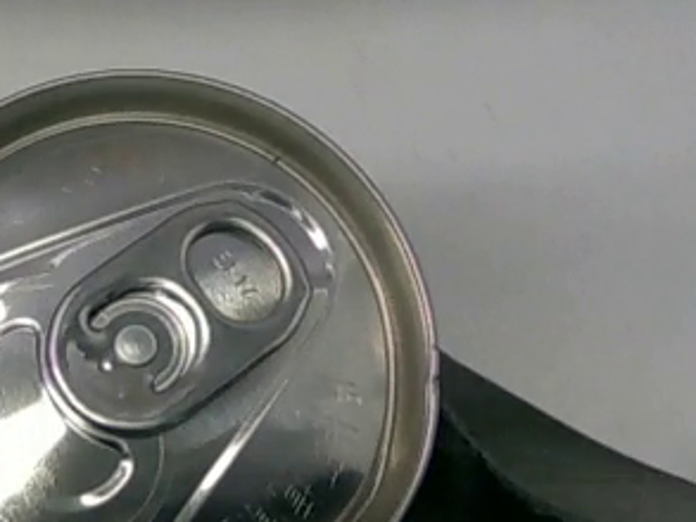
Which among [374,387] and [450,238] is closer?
[374,387]

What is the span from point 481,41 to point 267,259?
28.2 centimetres

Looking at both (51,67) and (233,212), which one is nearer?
(233,212)

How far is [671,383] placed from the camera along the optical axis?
1.083 feet

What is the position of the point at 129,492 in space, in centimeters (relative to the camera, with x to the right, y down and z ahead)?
(-2.0, 2.1, 8.5)

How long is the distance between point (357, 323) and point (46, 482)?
1.32 inches

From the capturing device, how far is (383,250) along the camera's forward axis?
0.10 meters

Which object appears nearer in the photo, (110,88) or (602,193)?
(110,88)

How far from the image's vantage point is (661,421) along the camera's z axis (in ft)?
1.07

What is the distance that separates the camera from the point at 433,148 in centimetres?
33.8

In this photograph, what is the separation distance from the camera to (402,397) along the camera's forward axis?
0.10m

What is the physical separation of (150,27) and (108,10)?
0.056 feet

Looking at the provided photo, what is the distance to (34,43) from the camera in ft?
1.04

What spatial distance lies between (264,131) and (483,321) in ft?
0.76

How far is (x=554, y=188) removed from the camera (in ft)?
1.13

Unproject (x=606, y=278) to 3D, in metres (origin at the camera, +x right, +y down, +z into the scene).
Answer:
(0.087, 0.005, 0.337)

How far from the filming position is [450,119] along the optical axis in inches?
13.51

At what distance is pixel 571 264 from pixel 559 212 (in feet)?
0.06

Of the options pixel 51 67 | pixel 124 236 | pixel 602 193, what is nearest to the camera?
pixel 124 236

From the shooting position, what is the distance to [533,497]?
7.1 centimetres

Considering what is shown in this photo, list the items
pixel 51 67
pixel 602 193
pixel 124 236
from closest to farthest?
1. pixel 124 236
2. pixel 51 67
3. pixel 602 193

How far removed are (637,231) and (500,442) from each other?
10.74 inches

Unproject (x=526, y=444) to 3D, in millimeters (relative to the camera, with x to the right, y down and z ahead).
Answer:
(15, 16, 88)
